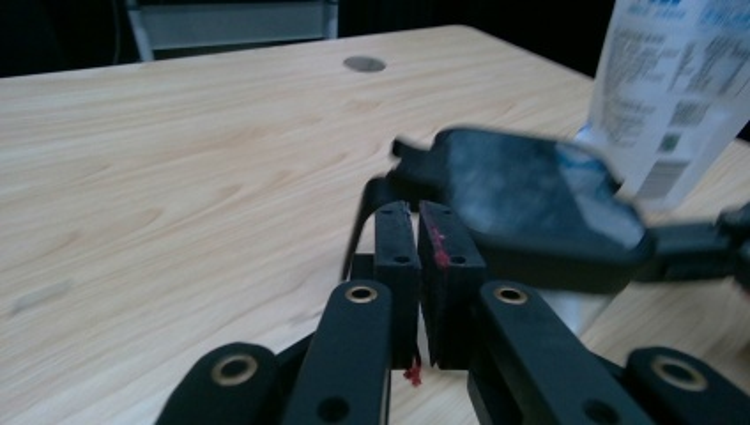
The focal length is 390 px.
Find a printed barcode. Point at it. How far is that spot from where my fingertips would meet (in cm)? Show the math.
Where the fingertips would meet: pixel (408, 238), depth: about 11.4 cm
Printed barcode: pixel (665, 172), depth: about 25.7 cm
Forward = object depth - fingertip depth = 25.7 - 11.4 = 14.3 cm
Right of the fingertips: about 18.6 cm
Down from the fingertips: about -3.5 cm
Straight-line distance = sqrt(forward^2 + right^2 + down^2) = sqrt(14.3^2 + 18.6^2 + (-3.5)^2) = 23.7 cm
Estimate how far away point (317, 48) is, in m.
0.465
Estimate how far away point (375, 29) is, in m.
1.597
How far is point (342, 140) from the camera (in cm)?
31.3
